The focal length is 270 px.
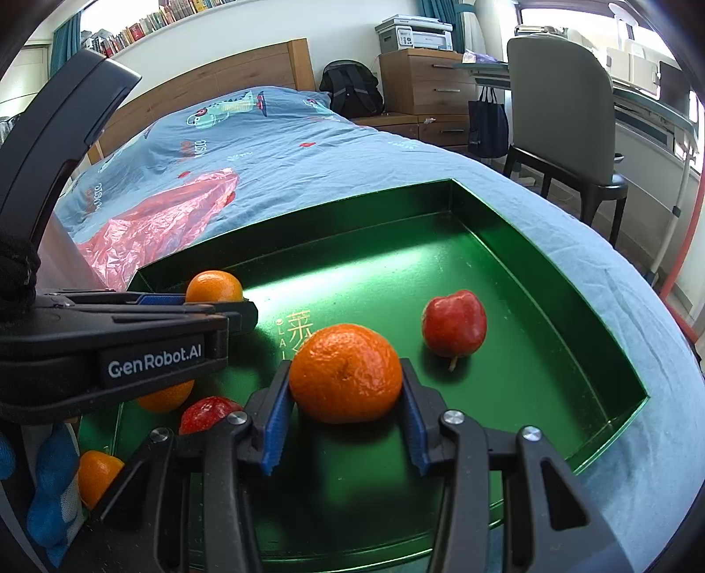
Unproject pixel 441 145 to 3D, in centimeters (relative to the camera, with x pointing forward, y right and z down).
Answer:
(137.5, 58.1, -90.3)

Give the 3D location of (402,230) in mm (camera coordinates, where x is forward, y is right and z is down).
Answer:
(212, 47, -53)

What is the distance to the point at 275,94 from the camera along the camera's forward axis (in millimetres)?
985

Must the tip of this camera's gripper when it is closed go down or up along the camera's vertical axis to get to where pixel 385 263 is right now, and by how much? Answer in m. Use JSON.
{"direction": "up", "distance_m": 0.059}

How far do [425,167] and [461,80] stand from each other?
1487mm

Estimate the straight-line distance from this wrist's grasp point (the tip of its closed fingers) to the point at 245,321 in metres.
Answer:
0.062

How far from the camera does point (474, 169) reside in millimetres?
301

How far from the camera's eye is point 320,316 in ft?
0.538

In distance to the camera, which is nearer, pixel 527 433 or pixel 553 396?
pixel 527 433

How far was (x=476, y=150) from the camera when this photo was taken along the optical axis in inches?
47.74

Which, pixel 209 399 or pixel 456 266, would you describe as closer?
pixel 209 399

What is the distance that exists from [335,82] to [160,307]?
5.413ft

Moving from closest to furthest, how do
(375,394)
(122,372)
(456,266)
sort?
(122,372) < (375,394) < (456,266)

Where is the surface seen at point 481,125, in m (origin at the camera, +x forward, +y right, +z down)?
(1.100, 0.729, -0.907)

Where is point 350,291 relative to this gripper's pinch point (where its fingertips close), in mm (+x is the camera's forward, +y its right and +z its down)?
(45, 3, -39)

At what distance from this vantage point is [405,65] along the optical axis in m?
1.072

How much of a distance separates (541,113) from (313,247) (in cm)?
91.0

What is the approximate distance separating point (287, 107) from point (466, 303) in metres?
1.243

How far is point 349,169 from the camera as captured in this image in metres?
0.347

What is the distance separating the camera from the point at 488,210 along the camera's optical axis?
16.7 cm

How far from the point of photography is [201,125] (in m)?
0.868

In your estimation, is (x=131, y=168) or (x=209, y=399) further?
(x=131, y=168)

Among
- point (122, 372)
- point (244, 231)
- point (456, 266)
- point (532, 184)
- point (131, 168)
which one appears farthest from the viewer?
point (532, 184)

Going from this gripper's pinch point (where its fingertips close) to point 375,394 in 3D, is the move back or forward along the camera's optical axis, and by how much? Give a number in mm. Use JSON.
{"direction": "back", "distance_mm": 41}

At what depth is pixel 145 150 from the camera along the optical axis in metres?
0.759

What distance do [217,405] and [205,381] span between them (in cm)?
4.6

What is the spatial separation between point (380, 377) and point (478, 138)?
5.096 feet
